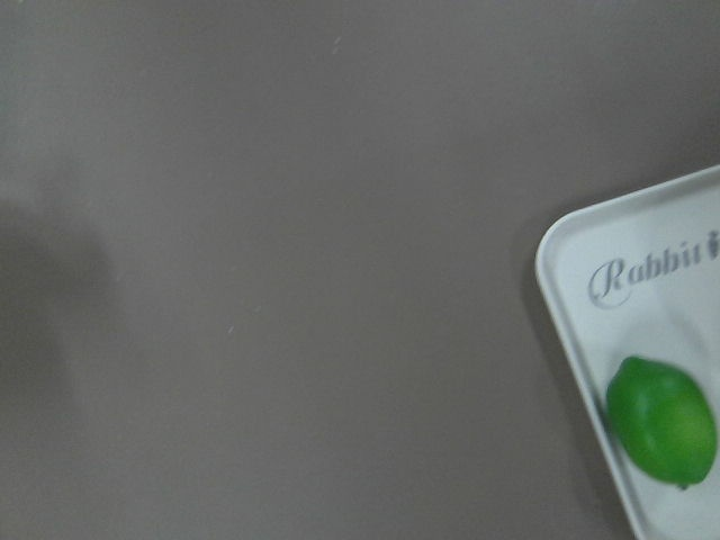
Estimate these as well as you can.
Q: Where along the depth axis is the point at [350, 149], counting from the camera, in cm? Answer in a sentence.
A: The point at [350, 149] sits 32.8 cm from the camera.
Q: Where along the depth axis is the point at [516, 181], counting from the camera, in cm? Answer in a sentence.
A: The point at [516, 181] sits 32.4 cm from the camera.
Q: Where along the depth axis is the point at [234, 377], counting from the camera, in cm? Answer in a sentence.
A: The point at [234, 377] sits 32.0 cm from the camera.
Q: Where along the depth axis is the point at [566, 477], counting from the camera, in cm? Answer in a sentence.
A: The point at [566, 477] sits 31.1 cm from the camera.
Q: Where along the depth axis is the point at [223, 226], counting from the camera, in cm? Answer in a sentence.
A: The point at [223, 226] sits 32.6 cm from the camera.
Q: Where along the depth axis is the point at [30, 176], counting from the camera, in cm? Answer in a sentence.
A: The point at [30, 176] sits 33.2 cm from the camera.
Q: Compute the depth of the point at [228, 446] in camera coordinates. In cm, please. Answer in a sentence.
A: In this image, the depth of the point at [228, 446] is roughly 31.7 cm.
